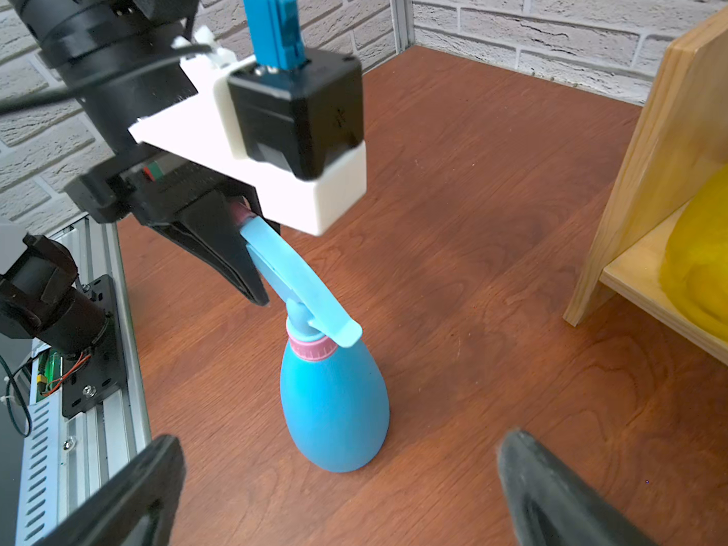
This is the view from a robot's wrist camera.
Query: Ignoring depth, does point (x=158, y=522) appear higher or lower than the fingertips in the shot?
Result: lower
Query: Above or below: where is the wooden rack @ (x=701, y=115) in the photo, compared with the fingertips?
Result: above
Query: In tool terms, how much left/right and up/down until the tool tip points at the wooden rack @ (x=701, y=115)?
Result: right: 20cm; up: 7cm
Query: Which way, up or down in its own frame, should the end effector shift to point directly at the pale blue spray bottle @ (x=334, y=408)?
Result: down
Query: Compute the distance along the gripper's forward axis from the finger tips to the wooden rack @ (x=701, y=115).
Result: 15cm
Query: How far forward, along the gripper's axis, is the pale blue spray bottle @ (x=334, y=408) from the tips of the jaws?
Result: 11cm
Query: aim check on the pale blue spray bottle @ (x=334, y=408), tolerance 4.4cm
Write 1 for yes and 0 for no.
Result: 0
